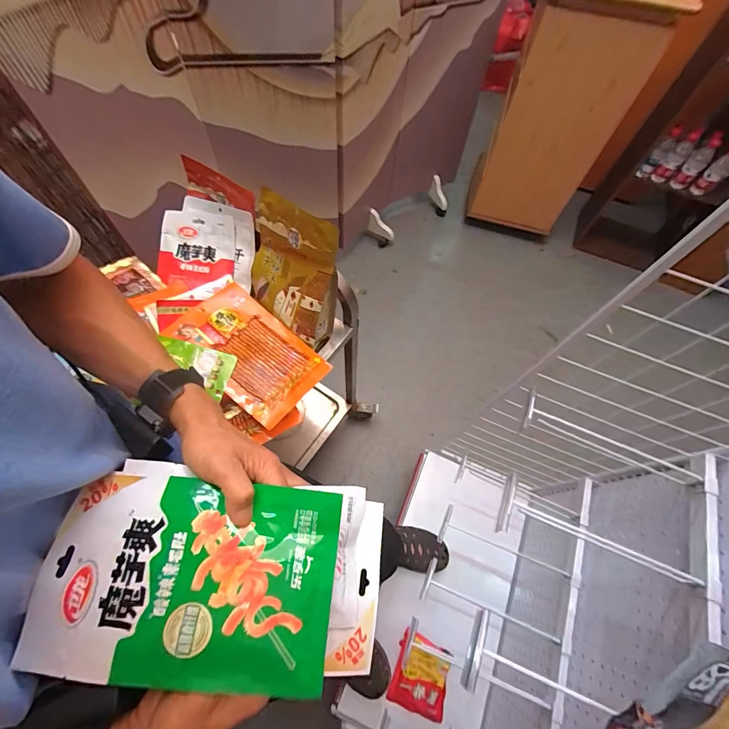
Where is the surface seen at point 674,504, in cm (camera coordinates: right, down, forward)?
(55.5, 25.1, 63.4)

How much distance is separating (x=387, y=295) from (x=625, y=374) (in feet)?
4.066

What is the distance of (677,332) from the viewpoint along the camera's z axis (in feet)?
1.382

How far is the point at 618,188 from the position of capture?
68.76 inches

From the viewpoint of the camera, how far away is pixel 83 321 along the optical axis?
13.91 inches

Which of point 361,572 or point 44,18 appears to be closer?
point 361,572

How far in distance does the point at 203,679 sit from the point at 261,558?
0.089m

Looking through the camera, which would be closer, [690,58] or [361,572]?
[361,572]

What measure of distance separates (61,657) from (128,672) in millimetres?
56

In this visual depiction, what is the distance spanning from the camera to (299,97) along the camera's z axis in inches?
41.25

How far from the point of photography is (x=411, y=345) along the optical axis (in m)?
1.566

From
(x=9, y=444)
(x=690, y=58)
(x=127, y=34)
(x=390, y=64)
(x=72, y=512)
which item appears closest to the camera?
(x=9, y=444)

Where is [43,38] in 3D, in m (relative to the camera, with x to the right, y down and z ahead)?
(-0.627, -0.637, 0.693)

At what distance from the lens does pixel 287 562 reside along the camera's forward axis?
12.02 inches

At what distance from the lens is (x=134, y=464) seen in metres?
0.339

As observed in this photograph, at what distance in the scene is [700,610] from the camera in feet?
1.583

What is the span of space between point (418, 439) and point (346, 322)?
773mm

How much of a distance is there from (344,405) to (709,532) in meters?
0.929

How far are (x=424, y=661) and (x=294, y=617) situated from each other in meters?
0.873

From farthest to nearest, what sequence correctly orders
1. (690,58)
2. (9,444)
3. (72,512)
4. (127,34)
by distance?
(690,58) → (127,34) → (72,512) → (9,444)

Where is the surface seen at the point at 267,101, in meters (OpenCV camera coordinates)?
(-0.293, -0.794, 1.072)

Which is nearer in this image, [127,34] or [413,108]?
[127,34]

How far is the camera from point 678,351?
44.2 cm
